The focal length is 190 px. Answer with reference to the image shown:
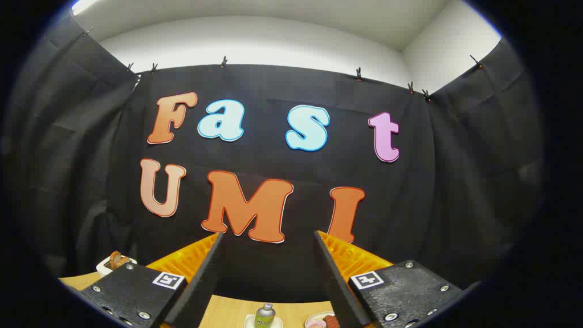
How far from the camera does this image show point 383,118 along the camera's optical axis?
2.778ft

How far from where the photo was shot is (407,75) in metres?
1.357

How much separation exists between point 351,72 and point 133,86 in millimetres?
1493

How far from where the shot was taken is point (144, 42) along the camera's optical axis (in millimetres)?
1056

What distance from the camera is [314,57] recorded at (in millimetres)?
1246

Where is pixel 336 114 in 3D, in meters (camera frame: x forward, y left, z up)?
(0.836, -0.216, 0.261)

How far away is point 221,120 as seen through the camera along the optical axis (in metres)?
0.809

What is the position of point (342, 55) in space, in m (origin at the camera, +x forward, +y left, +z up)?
(1.293, -0.461, 1.046)

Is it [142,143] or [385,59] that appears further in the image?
[385,59]

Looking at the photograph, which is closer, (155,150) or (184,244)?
(184,244)

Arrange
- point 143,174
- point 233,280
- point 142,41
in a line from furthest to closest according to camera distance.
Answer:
point 142,41 → point 143,174 → point 233,280

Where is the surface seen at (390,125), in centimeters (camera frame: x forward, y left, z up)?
(84.2, -50.8, 21.5)

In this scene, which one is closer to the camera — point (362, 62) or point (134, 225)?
point (134, 225)

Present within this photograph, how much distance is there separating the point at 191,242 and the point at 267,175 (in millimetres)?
508

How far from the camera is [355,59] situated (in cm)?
130.5

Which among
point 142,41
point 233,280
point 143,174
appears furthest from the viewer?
point 142,41

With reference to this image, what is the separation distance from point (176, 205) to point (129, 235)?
45.5 centimetres

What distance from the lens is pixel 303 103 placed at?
2.767 feet

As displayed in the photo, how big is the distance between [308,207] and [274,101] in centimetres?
57.2

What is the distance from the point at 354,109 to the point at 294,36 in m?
1.086

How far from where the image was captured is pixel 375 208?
2.508ft

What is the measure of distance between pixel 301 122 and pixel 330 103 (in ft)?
0.625

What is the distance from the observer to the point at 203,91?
84.4 centimetres
